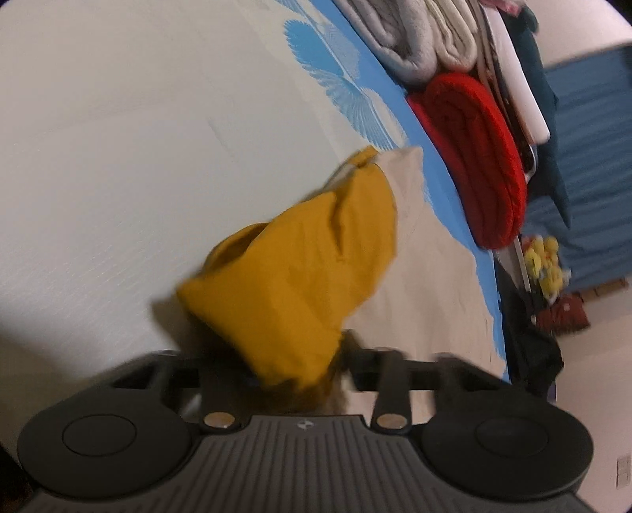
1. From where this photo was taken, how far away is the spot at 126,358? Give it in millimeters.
Roughly 118 mm
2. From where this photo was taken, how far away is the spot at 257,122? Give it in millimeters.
Roughly 231 mm
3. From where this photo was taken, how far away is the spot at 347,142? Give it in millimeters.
Roughly 341 mm
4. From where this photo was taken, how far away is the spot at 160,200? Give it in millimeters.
Roughly 154 mm
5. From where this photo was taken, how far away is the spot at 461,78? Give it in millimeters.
Roughly 632 mm
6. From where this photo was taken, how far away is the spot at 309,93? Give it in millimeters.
Roughly 312 mm
